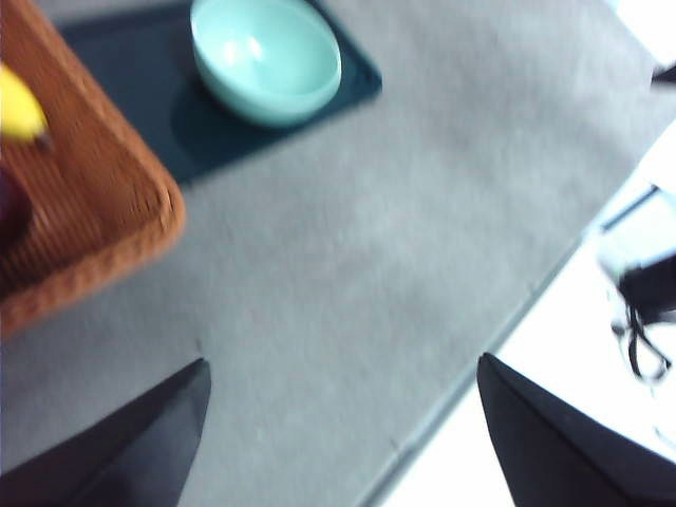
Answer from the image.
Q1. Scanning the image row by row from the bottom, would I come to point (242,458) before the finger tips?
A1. yes

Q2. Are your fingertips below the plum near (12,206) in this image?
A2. yes

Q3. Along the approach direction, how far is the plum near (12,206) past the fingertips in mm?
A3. 141 mm

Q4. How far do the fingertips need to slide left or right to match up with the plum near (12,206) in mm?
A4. left by 177 mm

